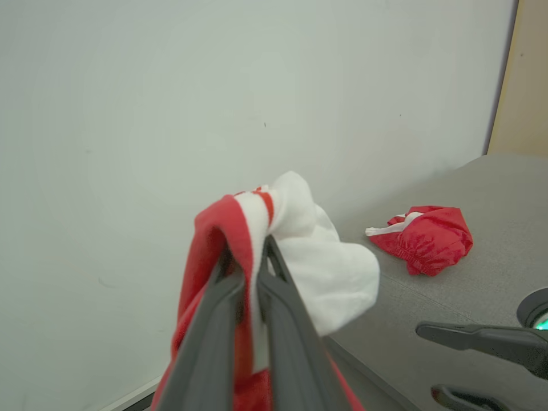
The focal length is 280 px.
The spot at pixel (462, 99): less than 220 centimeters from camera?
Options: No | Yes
Yes

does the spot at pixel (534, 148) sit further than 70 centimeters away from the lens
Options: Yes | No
Yes

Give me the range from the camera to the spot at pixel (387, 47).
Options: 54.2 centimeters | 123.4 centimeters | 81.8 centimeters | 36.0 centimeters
81.8 centimeters

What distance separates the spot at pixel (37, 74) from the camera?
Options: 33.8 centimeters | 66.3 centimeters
33.8 centimeters

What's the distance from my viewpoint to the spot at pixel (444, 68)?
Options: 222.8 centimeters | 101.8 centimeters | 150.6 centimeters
101.8 centimeters

